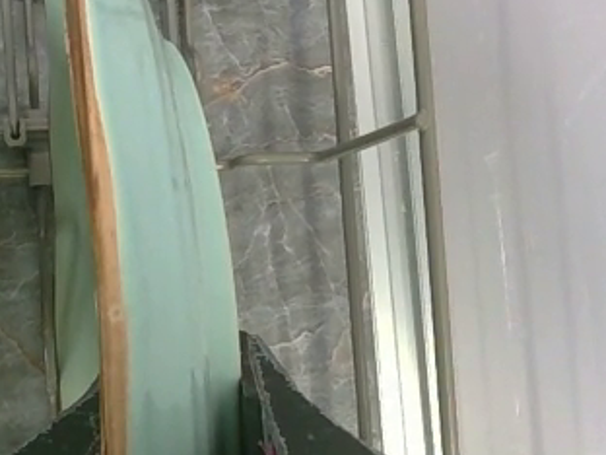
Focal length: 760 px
Pixel [403, 154] has a depth from the camera of 32 centimeters.
Between pixel [171, 22] and pixel [498, 405], the one closer to the camera is pixel [171, 22].
In camera coordinates, pixel [356, 156] has a depth of 31 centimeters.
In camera coordinates, pixel [202, 76] has a depth of 29 centimeters.
The camera depth at pixel [325, 255] is 30 centimeters.
Measured in 3D, the distance from pixel [498, 405] to pixel [356, 156] is 12 centimeters.
In this image, the depth of pixel [261, 100] is roughly 30 centimeters.
The vector from pixel [403, 154] to pixel [325, 255] has a length of 5 centimeters.
